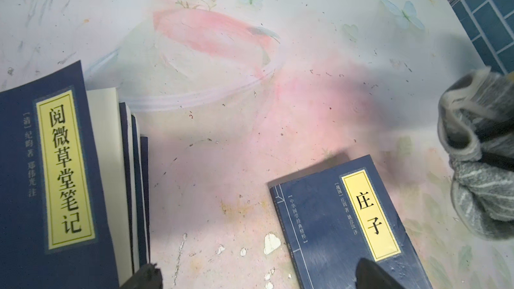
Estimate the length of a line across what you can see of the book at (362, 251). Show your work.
True size ~ 13.1 cm
Endpoints: (296, 273), (408, 237)
Size in pixels = sqrt((408 - 296)**2 + (273 - 237)**2) = 118 px
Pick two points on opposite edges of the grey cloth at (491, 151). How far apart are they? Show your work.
True size ~ 14.9 cm
Endpoints: (491, 72), (491, 239)
Size in pixels = 239 - 72 = 167 px
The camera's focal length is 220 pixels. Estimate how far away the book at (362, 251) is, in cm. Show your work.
Depth = focal length * true size / size in pixels = 220 * 13.1 / 118 = 24.4 cm
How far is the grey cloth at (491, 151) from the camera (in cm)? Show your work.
Depth = focal length * true size / size in pixels = 220 * 14.9 / 167 = 19.6 cm
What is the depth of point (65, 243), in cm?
13.4
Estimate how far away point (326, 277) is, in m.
0.221
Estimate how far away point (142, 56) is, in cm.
25.7
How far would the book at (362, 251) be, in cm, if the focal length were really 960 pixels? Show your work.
Depth = focal length * true size / size in pixels = 960 * 13.1 / 118 = 106.6 cm
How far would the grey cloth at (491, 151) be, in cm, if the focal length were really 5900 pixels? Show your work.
Depth = focal length * true size / size in pixels = 5900 * 14.9 / 167 = 526.4 cm
